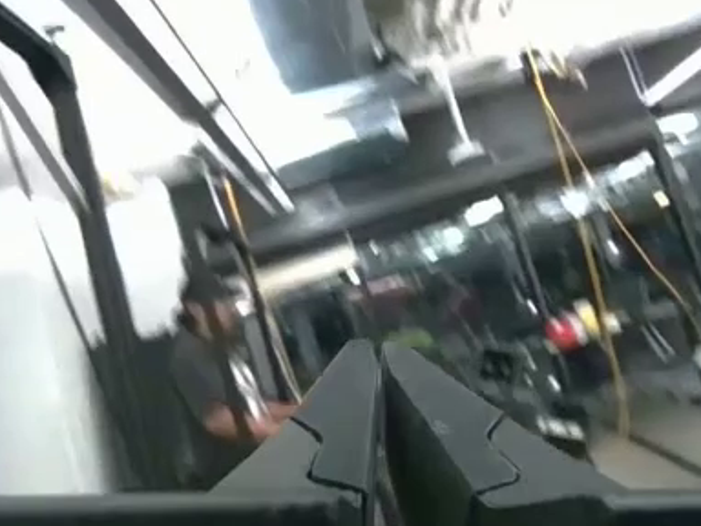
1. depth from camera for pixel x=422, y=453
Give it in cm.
Roughly 8 cm.
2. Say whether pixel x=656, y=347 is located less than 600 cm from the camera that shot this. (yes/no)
yes
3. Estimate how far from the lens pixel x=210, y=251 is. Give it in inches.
Approximately 94 in.
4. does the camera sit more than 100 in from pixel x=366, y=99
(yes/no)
yes
